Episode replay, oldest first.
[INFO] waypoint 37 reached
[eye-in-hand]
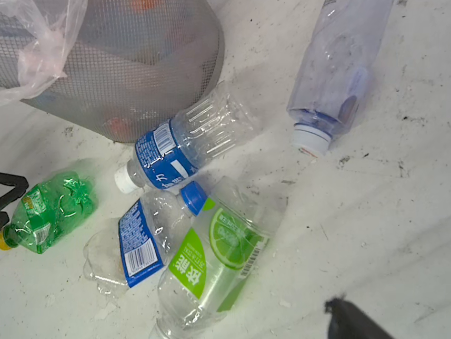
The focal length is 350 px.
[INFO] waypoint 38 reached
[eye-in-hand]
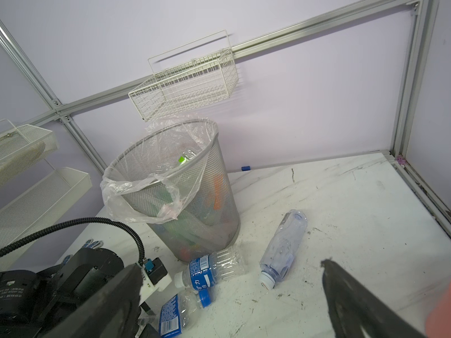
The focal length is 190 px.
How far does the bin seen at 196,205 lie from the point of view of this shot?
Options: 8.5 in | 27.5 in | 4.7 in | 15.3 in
15.3 in

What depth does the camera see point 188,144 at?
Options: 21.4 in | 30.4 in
21.4 in

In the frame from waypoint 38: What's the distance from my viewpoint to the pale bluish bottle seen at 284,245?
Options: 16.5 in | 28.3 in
16.5 in

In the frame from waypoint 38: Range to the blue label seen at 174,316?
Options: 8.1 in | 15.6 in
15.6 in

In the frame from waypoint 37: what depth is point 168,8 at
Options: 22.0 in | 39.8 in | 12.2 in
12.2 in

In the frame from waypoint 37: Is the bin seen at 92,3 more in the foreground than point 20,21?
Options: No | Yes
No

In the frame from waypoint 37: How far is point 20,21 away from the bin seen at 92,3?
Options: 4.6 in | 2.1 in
2.1 in

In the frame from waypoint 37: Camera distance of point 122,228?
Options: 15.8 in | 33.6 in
15.8 in

